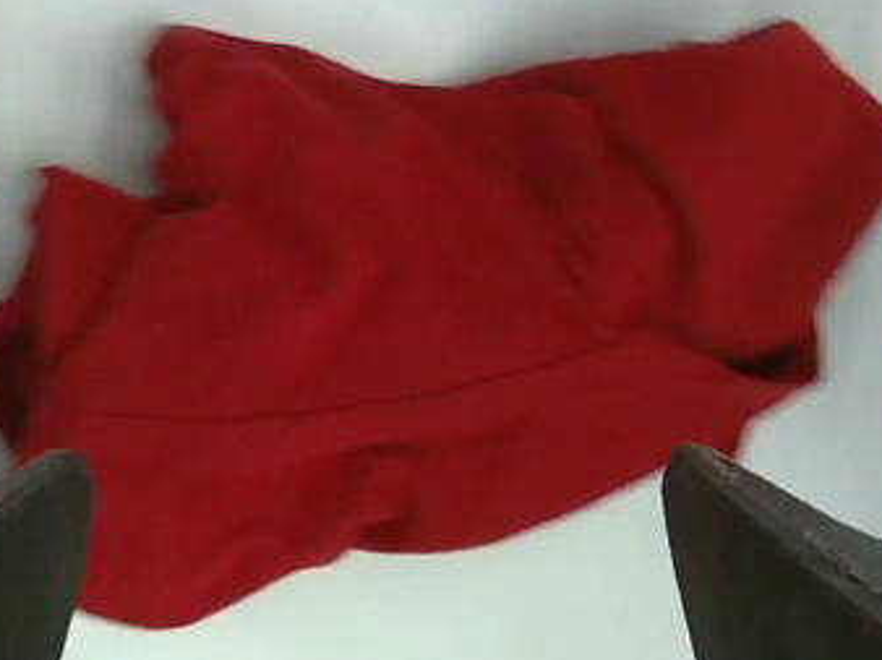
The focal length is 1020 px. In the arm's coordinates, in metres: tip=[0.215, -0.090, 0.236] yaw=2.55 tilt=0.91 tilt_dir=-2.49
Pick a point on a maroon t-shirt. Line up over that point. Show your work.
Maroon t-shirt: at (431, 319)
Going straight down, the gripper lands at: (145, 386)
Error right in the picture ≈ 0.107 m
Error up in the picture ≈ 0.020 m
Picture right, in the arm's axes = (cos(yaw), sin(yaw)) = (cos(2.55), sin(2.55)) = (-0.830, 0.558)
Picture up, in the arm's axes = (-sin(yaw), cos(yaw)) = (-0.558, -0.830)
Move = error right · picture right + error up · picture up = 0.107 · (-0.830, 0.558) + 0.020 · (-0.558, -0.830) = (-0.100, 0.043) m
New position = tip + move = (0.215, -0.090) + (-0.100, 0.043) = (0.115, -0.047) m
Length of the move = √((-0.100)² + 0.043²) = 0.109 m
Lined up before moving (within 0.02 m)? 0.109 ≥ 0.02, so no
